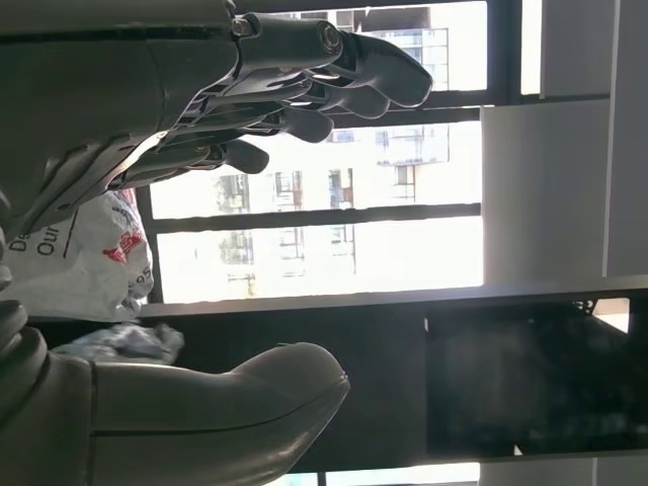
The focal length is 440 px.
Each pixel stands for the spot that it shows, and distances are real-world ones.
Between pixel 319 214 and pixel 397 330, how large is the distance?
72.37 inches

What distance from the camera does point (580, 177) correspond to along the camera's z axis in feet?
6.473

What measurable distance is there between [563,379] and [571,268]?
6.137ft

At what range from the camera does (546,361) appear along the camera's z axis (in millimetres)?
346

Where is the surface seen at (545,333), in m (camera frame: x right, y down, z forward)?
(0.170, 0.070, 0.343)

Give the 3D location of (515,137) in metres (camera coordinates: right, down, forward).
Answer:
(0.847, -0.468, 1.972)

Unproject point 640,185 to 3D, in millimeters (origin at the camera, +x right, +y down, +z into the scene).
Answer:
(1345, -243, 1913)

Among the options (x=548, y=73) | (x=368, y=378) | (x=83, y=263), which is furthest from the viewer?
(x=548, y=73)

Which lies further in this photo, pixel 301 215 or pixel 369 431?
pixel 301 215

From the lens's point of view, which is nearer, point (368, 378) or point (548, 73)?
point (368, 378)

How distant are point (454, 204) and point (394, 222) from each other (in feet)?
0.988

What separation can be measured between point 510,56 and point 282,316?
2071mm

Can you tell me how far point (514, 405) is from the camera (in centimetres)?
34.8

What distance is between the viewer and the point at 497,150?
197.4cm

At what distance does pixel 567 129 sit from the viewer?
1968 millimetres

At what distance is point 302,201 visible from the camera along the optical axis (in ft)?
7.070

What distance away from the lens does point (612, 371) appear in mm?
353

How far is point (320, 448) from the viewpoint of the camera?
34.5 centimetres

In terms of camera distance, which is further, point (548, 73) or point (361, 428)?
point (548, 73)

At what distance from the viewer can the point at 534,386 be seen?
347mm

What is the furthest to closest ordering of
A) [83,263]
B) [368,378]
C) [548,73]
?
[548,73], [368,378], [83,263]

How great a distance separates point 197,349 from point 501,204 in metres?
1.884

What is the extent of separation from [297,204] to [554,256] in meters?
1.196
